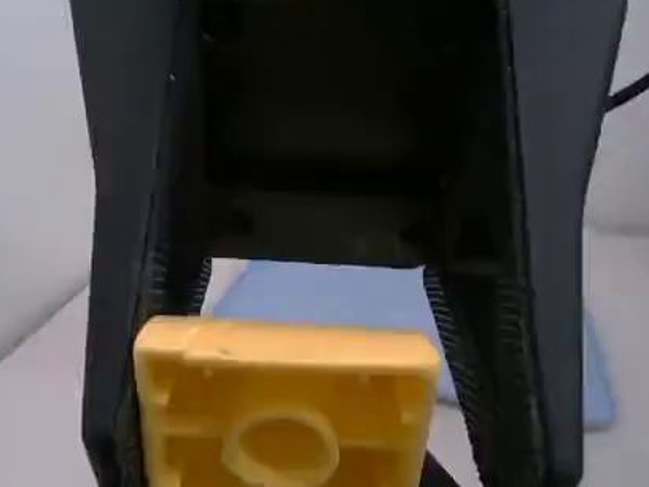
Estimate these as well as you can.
how far is it the block seen at [283, 475] to the point at [584, 110]
~62 mm
How much more depth does the point at [648, 54] have than the point at [134, 284]?
~709 mm
Is the block seen at [283, 475] out past 100 mm from the camera?
No
what depth is the point at [183, 425] at
~67 mm
How far is the point at [134, 284] away from the point at [392, 207]?
~71 mm
Order the point at [392, 207] and the point at [584, 110] by distance to the camera: which is closest?
The point at [584, 110]
Estimate the camera's range to the point at [425, 370].
~64 mm
